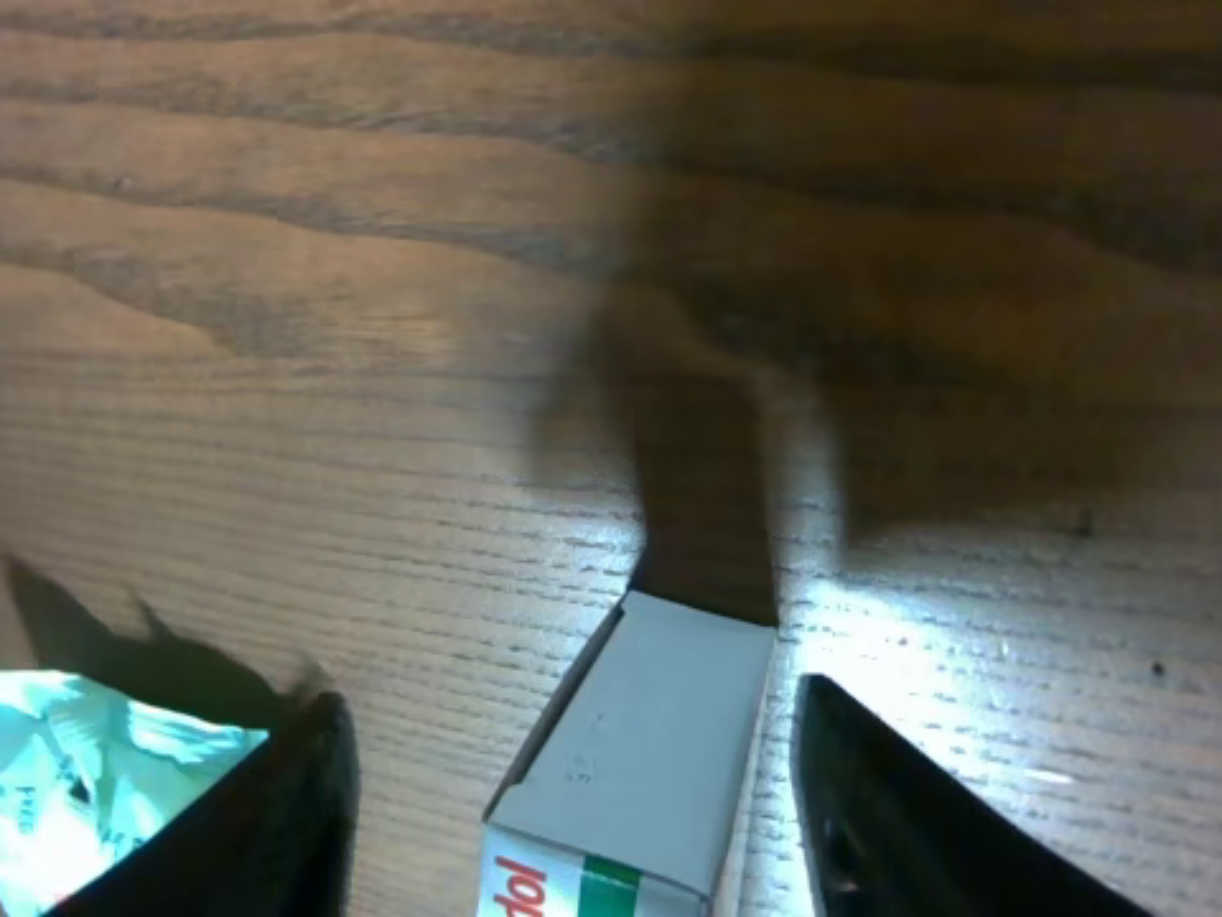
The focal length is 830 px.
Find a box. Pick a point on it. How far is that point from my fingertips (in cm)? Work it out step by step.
Where the fingertips would meet: at (553, 758), depth ≈ 9.5 cm
Box: at (609, 811), depth ≈ 8.1 cm
Forward = object depth - fingertip depth = 8.1 - 9.5 = -1.4 cm
Right of the fingertips ≈ 0.6 cm
Down from the fingertips ≈ 0.0 cm
Distance = sqrt(forward^2 + right^2 + down^2) = sqrt((-1.4)^2 + 0.6^2 + 0.0^2) = 1.5 cm
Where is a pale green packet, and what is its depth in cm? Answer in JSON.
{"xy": [90, 762], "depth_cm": 15.5}
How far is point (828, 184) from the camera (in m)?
0.098
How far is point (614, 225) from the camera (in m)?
0.108
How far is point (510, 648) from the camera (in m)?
0.136
